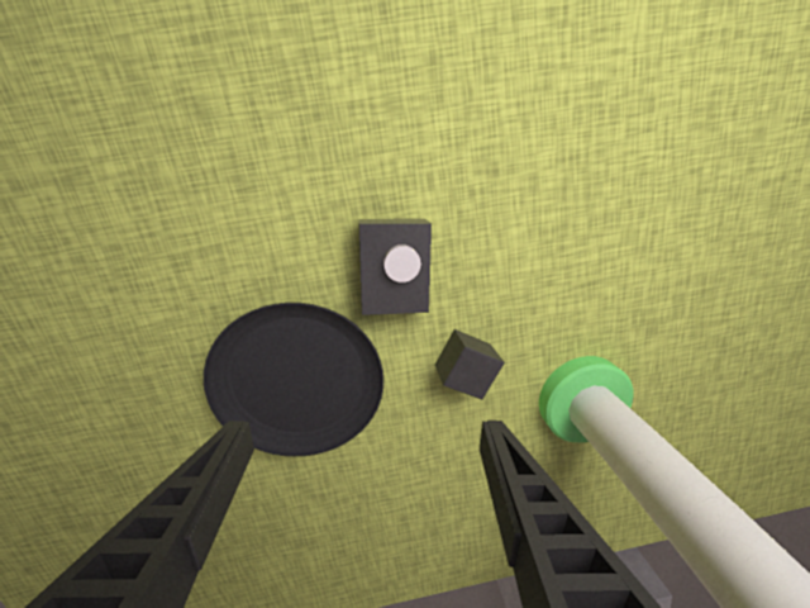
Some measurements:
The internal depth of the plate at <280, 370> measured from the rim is 1.2 centimeters.
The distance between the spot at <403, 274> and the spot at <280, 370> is 14.4 centimeters.
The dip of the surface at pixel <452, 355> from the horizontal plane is 89°.
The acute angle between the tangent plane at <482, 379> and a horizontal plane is 0°.
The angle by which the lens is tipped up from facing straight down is 21°.
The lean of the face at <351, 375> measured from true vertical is 90°.
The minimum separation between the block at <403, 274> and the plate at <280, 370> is 1.3 centimeters.
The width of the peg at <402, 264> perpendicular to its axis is 2.7 centimeters.
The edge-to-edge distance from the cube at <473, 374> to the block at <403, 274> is 3.9 centimeters.
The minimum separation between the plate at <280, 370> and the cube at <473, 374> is 4.8 centimeters.
